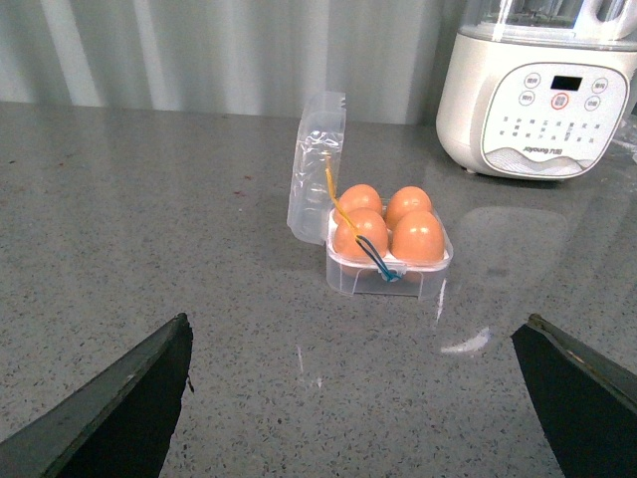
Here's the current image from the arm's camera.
Looking down the gripper's axis, the fingertips are behind the egg at column 419, row 236 by 187mm.
The left/right displacement of the egg at column 419, row 236 relative to the tool tip is 69mm right.
